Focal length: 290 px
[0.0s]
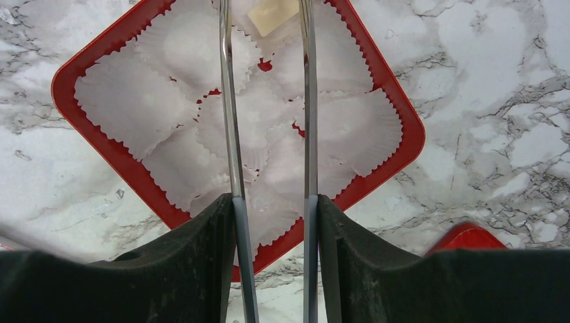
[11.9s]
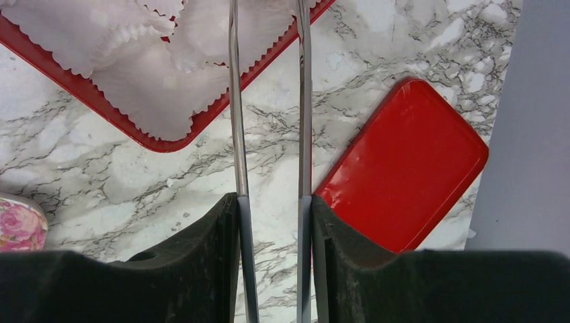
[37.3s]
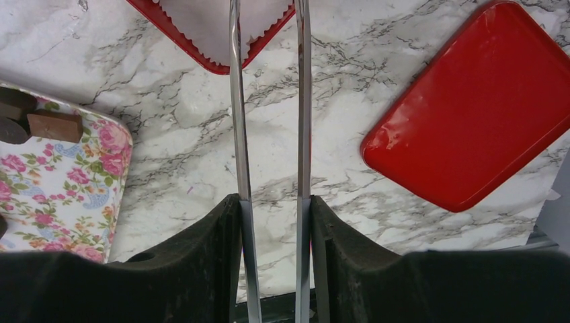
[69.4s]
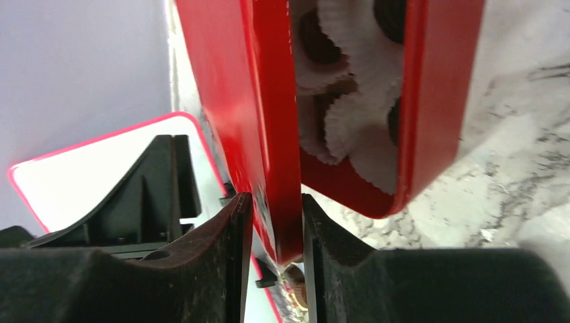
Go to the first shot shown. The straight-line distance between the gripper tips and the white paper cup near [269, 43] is 124 mm.
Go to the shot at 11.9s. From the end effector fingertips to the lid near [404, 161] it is 224 mm.
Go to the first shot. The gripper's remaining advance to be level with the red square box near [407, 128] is 83 mm.
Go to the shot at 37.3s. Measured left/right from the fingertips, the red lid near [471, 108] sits 193 mm to the right.
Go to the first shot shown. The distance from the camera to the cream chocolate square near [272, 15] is 206 mm.
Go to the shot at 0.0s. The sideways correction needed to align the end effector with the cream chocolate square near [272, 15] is 5 mm to the left.
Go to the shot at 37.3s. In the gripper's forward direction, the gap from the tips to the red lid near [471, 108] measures 150 mm.
